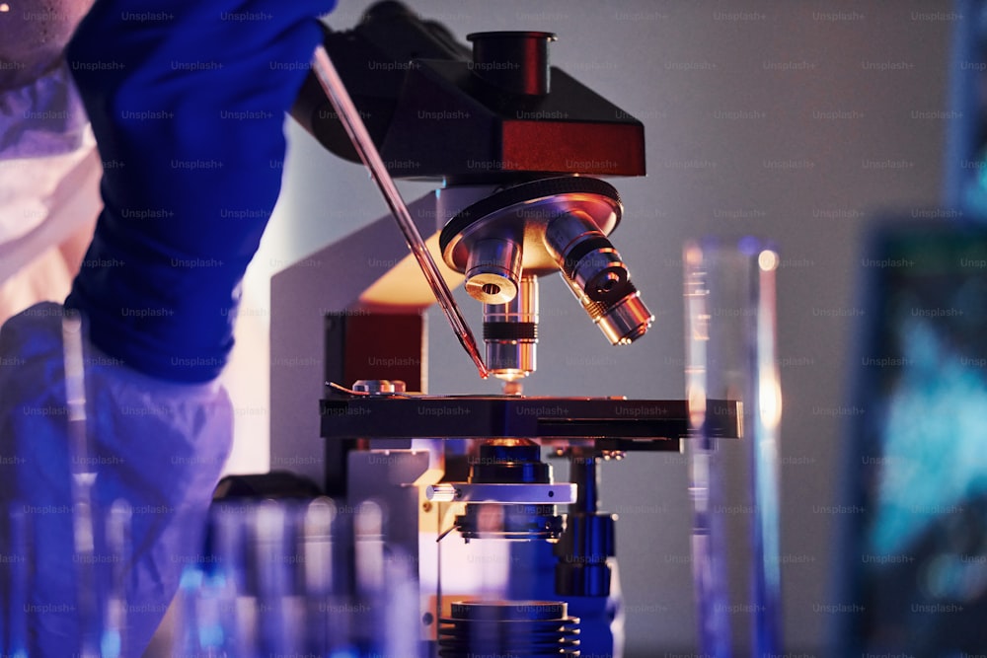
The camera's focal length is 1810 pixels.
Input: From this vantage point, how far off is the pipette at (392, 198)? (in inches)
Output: Roughly 24.1 in.
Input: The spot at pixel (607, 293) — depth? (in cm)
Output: Depth: 58.5 cm.
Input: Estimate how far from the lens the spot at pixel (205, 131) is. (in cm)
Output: I'd say 64.7 cm.
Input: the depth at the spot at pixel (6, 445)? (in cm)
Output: 70.0 cm from the camera.
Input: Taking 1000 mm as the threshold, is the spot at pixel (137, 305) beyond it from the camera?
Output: no
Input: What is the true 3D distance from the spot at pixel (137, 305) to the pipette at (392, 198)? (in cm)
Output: Around 12.9 cm, point to point.
